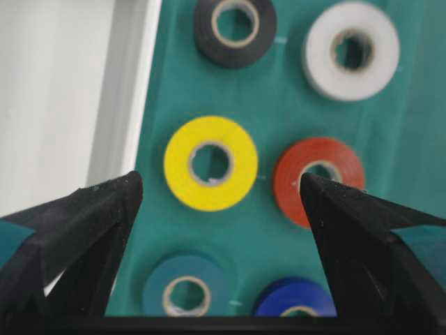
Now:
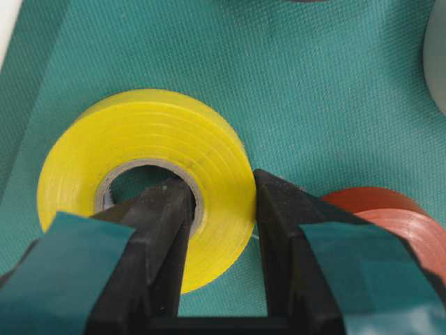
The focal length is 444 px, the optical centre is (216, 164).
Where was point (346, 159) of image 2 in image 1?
[289, 128]
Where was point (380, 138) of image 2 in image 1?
[300, 115]
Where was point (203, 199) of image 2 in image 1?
[228, 149]
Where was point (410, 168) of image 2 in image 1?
[320, 125]
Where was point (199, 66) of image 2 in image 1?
[213, 104]
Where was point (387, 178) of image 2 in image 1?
[311, 133]
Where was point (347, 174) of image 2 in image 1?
[292, 135]
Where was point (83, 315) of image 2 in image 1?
on the gripper
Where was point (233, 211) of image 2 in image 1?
[241, 152]
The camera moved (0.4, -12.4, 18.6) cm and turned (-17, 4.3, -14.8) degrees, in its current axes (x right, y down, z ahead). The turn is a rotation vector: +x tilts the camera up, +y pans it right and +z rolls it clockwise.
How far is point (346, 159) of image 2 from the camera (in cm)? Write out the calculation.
Same point in image 1: (289, 128)
Lens distortion: small
With the camera's turn undone = (289, 128) rotated by (17, -4.3, 14.8) degrees = (284, 8)
Parallax in y = 8 − 159 = -151 px
Pixels from centre = 8 − 164 = -156 px
Depth = (focal length × move down − pixels from centre × move ahead) / parallax = (444 × (-12.4) − (-156) × 18.6) / (-151) = (-5505.6 − (-2901.6)) / (-151) = -2604 / (-151) = 17.2 cm
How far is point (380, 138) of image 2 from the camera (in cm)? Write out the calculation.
Same point in image 1: (300, 115)
Lens distortion: small
With the camera's turn undone = (300, 115) rotated by (17, -4.3, 14.8) degrees = (299, -3)
Parallax in y = -3 − 138 = -141 px
Pixels from centre = -3 − 164 = -167 px
Depth = (focal length × move down − pixels from centre × move ahead) / parallax = (444 × (-12.4) − (-167) × 18.6) / (-141) = (-5505.6 − (-3106.2)) / (-141) = -2399.4 / (-141) = 17.0 cm
